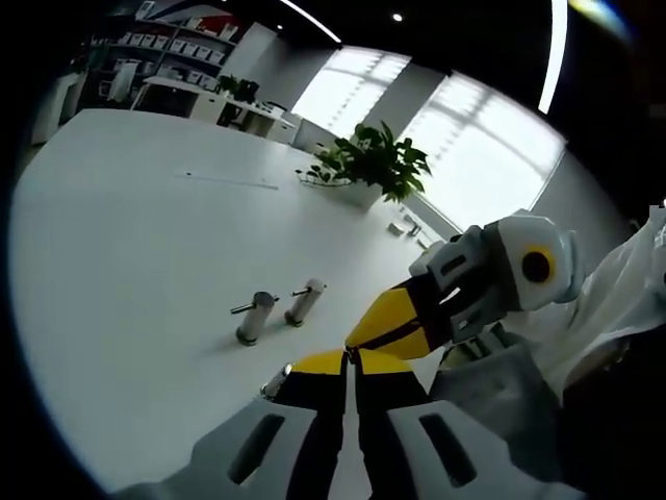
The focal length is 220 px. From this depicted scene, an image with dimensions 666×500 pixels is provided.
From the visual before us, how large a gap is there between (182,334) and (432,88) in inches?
127.18

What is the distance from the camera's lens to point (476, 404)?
220 millimetres

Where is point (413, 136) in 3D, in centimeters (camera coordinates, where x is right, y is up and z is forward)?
(82.5, 145.6, 237.3)

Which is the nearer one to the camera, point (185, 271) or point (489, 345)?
point (185, 271)

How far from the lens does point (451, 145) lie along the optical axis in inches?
84.30

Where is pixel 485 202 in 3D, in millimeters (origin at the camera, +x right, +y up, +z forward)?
(1505, 563, 2014)

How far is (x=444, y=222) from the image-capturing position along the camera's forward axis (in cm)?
224.6

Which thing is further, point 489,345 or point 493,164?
point 493,164

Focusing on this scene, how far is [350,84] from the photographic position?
2.870 m

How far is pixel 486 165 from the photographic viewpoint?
1954mm

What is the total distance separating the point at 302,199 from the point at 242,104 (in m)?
2.959

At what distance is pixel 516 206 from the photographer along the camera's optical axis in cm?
181.8

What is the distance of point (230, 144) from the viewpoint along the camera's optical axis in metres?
0.651

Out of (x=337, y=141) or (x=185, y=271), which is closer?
(x=185, y=271)

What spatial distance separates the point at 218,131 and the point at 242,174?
429 millimetres

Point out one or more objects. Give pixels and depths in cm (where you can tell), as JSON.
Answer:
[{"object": "thin cotter pin", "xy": [239, 308], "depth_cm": 16.0}, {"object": "white table", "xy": [125, 260]}]

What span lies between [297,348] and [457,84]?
323.4 cm

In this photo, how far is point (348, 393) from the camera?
0.710ft
